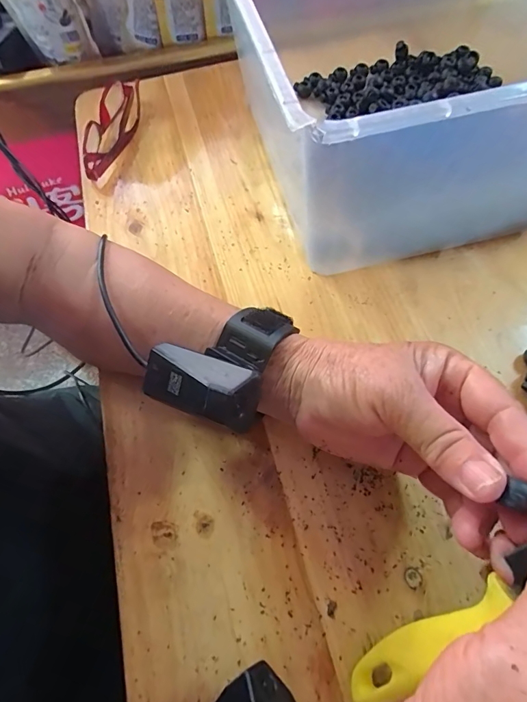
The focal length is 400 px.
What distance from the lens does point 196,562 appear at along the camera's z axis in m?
0.234

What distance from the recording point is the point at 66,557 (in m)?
0.334

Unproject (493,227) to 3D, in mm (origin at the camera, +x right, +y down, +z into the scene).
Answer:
(180, -96, 309)

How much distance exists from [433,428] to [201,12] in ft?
1.737

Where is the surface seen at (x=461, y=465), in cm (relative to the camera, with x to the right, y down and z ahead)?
(8.2, 4.7, 16.4)

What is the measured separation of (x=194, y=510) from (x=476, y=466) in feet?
0.539

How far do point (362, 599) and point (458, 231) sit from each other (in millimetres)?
263

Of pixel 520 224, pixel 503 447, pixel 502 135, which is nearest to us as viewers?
pixel 503 447

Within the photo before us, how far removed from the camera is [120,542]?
0.789 ft

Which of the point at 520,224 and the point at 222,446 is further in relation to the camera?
the point at 520,224

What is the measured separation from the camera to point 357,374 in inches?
7.62

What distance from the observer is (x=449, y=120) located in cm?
18.9

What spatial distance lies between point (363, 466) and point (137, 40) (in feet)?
1.778

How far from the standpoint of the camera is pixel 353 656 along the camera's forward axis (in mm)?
209

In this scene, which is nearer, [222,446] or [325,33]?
[222,446]

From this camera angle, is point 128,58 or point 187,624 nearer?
point 187,624

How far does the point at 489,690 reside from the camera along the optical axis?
10.9 cm

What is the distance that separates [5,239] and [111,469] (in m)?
0.156

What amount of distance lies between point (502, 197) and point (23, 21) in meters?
0.528

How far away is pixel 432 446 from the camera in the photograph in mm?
173

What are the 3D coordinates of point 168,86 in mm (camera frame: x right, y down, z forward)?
(-107, -295, 442)

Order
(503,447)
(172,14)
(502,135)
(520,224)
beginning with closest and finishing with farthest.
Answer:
(503,447) → (502,135) → (520,224) → (172,14)

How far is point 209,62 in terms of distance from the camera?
1.516ft
